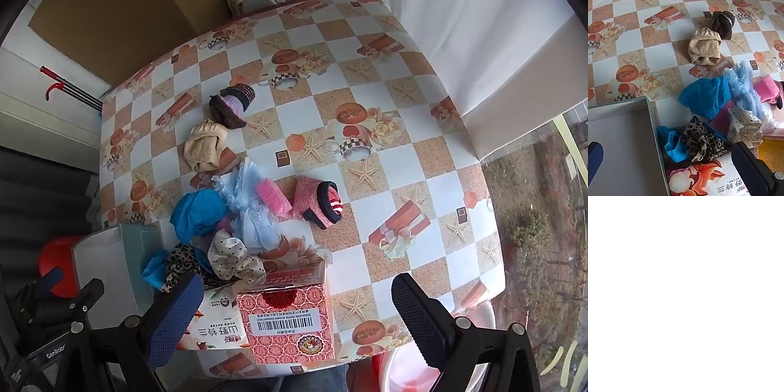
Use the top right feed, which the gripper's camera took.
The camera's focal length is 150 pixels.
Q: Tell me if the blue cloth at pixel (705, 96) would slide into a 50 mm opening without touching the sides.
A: no
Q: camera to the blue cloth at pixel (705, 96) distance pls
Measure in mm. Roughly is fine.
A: 250 mm
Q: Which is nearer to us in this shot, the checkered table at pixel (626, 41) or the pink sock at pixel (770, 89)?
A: the pink sock
